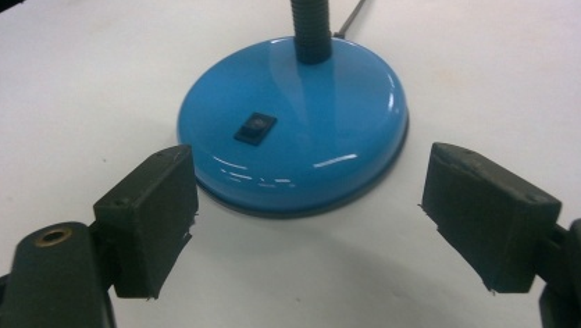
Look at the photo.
- farther from camera (the point at (x=243, y=111) vs the point at (x=28, y=293)): the point at (x=243, y=111)
- farther from camera (the point at (x=356, y=166) vs the point at (x=149, y=104)): the point at (x=149, y=104)
- farther from camera (the point at (x=573, y=141) vs the point at (x=531, y=316)): the point at (x=573, y=141)
- the point at (x=325, y=182) range from camera: 14.5 cm
- the point at (x=573, y=141) ↔ the point at (x=149, y=104) distance: 27.1 cm
- estimated 3D distance, the point at (x=325, y=182) to the point at (x=356, y=166): 1.7 cm
